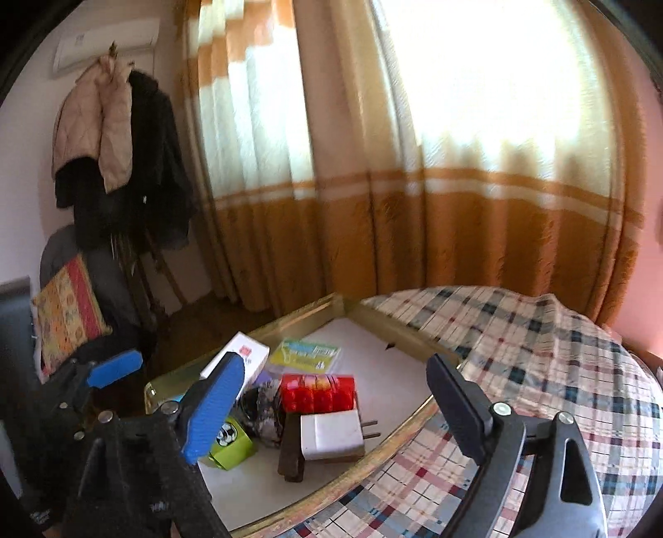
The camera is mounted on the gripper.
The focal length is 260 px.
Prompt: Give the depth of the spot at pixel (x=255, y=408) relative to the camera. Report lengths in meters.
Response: Approximately 0.212 m.

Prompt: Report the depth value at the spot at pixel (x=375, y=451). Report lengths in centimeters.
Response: Approximately 15.0 cm.

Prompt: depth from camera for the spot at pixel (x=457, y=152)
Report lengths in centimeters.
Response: Approximately 54.1 cm.

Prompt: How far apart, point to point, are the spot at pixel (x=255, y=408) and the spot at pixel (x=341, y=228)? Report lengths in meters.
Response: Approximately 0.607 m.

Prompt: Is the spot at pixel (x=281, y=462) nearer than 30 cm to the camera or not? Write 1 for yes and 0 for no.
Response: 1

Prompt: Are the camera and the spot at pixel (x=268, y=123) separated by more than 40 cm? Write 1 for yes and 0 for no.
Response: 1

